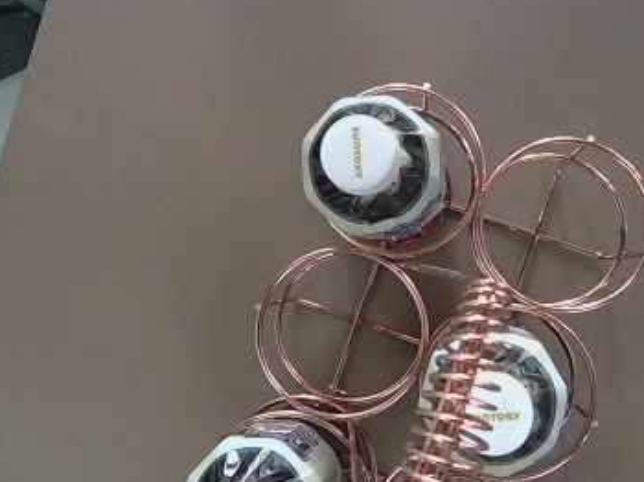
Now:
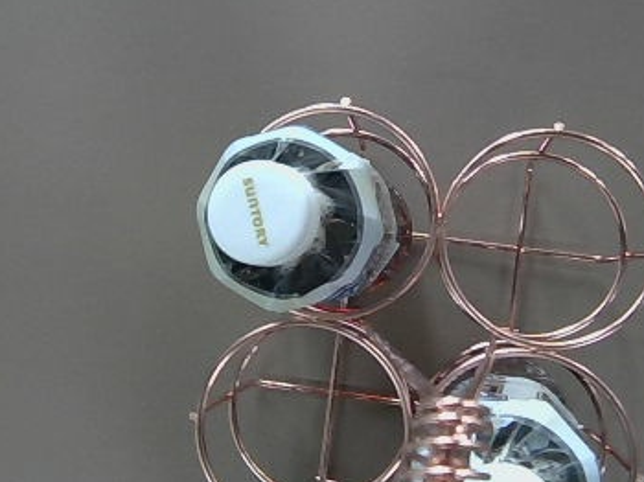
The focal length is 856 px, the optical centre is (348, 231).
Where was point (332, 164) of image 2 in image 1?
[413, 129]
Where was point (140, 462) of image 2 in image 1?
[198, 365]
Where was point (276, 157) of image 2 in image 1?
[372, 116]
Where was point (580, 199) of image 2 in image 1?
[597, 198]
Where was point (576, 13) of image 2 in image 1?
[616, 42]
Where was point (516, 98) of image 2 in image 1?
[555, 106]
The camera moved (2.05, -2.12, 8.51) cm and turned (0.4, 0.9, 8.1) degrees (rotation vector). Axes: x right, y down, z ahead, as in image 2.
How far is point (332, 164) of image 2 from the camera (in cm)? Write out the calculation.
Same point in image 1: (413, 129)
Lens distortion: small
Without the rotation = (413, 129) rotated by (-0.4, -0.9, -8.1) degrees = (385, 128)
Disparity in x = 385 - 332 = 53 px
Pixels from centre = 385 - 348 = 37 px
Depth = (focal length × move right - pixels from centre × move ahead) / disparity = (856 × 2.05 - 37 × 8.51) / 53 = (1754.8 - 314.87) / 53 = 1439.93 / 53 = 27.2 cm
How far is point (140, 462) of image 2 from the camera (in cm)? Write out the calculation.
Same point in image 1: (198, 365)
Lens distortion: small
Without the rotation = (198, 365) rotated by (-0.4, -0.9, -8.1) degrees = (205, 392)
Disparity in y = 392 - 462 = -70 px
Pixels from centre = 392 - 231 = 161 px
Depth = (focal length × move down - pixels from centre × move ahead) / disparity = (856 × (-2.12) - 161 × 8.51) / (-70) = (-1814.72 - 1370.11) / (-70) = -3184.83 / (-70) = 45.5 cm
